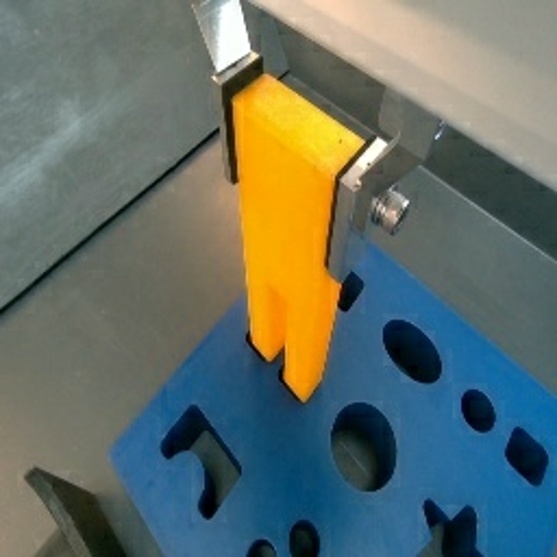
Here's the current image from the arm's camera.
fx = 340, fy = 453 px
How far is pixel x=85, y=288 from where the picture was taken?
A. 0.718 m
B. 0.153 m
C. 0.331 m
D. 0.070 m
C
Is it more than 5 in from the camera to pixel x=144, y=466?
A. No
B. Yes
B
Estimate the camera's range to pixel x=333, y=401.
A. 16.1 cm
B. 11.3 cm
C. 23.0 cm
C
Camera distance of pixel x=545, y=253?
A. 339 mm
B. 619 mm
A
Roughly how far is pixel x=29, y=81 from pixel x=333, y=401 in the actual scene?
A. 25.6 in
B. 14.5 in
B
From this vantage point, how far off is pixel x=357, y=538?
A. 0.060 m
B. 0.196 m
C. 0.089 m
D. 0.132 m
B
